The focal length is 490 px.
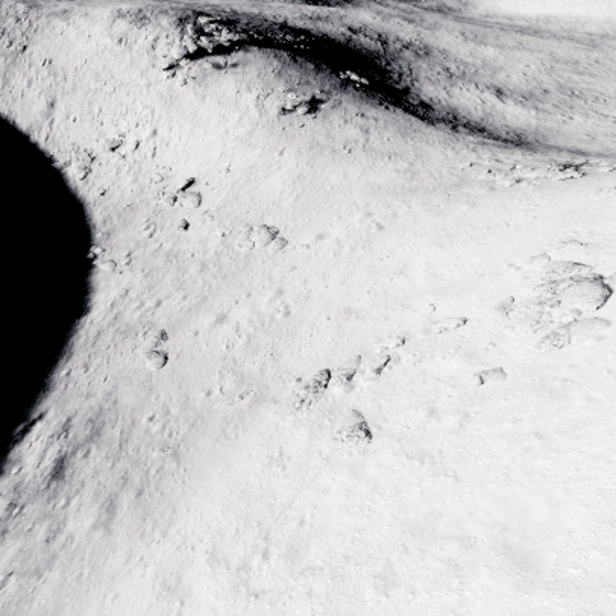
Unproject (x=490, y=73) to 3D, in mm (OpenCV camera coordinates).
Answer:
(27115, -34855, 67066)

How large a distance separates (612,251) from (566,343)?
5263 millimetres

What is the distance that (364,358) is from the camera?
18.0 metres

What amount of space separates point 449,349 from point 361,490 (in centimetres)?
571

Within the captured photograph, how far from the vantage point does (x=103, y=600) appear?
12644mm

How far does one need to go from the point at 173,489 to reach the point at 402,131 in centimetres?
3502

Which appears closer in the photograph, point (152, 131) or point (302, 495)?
point (302, 495)

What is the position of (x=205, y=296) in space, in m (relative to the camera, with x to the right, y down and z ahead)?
(-5.72, -0.77, 28.22)

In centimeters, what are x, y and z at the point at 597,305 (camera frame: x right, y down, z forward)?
(801, -8, 1284)

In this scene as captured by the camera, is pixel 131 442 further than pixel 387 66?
No

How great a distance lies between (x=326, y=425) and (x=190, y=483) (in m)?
4.48

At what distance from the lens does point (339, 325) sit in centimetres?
2107

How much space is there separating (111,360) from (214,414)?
333 inches

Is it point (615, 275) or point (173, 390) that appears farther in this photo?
point (173, 390)

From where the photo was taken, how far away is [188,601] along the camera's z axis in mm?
11662

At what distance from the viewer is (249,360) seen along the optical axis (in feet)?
71.7

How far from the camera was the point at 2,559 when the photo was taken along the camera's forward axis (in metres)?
15.4

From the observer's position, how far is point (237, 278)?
94.8 ft

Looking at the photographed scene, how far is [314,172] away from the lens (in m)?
36.7

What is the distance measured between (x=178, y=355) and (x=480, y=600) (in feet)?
60.5

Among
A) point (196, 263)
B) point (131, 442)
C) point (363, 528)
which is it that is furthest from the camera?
point (196, 263)

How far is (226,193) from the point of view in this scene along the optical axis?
3756 cm

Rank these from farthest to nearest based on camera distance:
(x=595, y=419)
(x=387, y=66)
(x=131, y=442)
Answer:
(x=387, y=66), (x=131, y=442), (x=595, y=419)
